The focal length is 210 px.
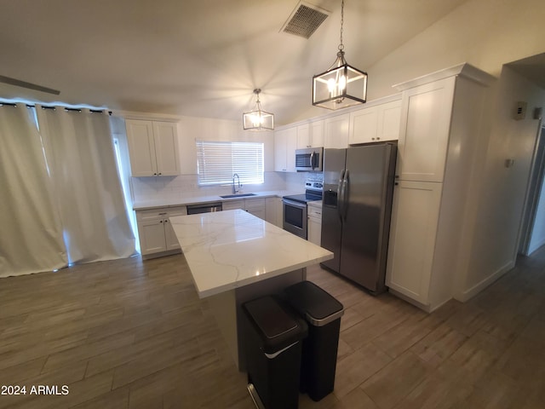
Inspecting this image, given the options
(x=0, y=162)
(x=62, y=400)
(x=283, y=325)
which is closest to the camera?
(x=283, y=325)

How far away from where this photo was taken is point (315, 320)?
1199mm

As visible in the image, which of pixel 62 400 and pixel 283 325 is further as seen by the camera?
pixel 62 400

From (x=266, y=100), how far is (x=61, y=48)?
2.58 metres

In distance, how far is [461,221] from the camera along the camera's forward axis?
2342 millimetres

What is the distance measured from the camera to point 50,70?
2.27 metres

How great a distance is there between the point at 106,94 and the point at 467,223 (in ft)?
15.6

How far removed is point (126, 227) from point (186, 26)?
309 cm

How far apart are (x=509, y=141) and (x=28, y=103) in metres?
5.95

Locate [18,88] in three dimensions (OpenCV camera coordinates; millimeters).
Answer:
(-3021, -1382, 2518)

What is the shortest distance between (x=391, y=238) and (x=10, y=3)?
393 centimetres

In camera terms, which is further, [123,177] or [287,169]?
[287,169]

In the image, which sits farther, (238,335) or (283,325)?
(238,335)

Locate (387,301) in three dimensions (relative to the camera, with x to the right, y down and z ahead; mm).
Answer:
(1311, 1098, 2406)

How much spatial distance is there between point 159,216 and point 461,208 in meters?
4.03

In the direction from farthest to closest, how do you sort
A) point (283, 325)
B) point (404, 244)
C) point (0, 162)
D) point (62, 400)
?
1. point (0, 162)
2. point (404, 244)
3. point (62, 400)
4. point (283, 325)

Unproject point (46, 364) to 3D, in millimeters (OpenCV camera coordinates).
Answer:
(-1800, 1271, 1687)

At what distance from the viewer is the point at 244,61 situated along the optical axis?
8.70 feet

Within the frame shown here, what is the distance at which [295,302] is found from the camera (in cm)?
134

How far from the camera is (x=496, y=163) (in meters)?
2.27

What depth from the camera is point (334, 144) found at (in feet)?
11.1

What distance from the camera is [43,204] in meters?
3.07

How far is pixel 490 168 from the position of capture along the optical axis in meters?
2.23
